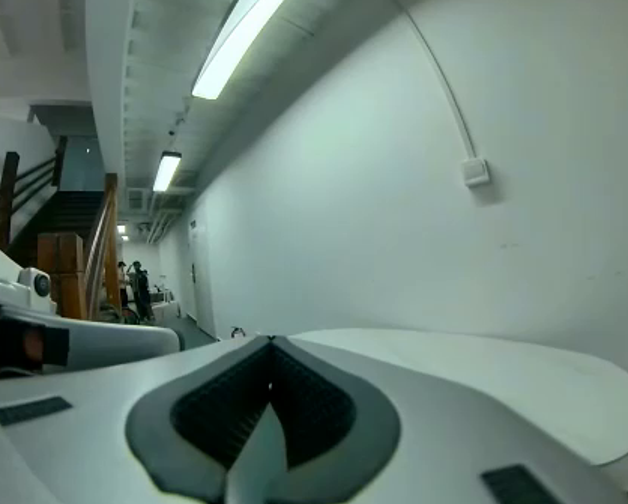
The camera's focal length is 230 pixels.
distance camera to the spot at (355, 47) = 3.1 ft.
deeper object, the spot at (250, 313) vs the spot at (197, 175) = The spot at (197, 175).
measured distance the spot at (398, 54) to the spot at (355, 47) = 1.0 ft.
